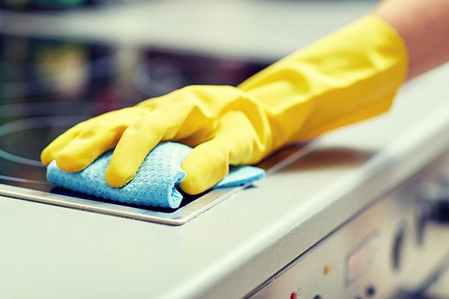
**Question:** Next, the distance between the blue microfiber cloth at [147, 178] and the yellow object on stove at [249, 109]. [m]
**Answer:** Somewhere around 0.127 meters.

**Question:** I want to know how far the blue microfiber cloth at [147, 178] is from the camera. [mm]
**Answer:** Looks like 807 millimeters.

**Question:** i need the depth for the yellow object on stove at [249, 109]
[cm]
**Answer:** It's about 89.6 centimeters away.

